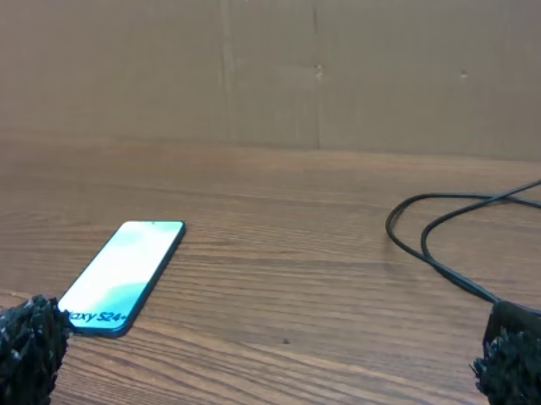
The off-center distance of the phone from the gripper centerline is fifteen centimetres to the left.
The forward distance from the fingertips along the gripper's axis to the phone is twenty-two centimetres.
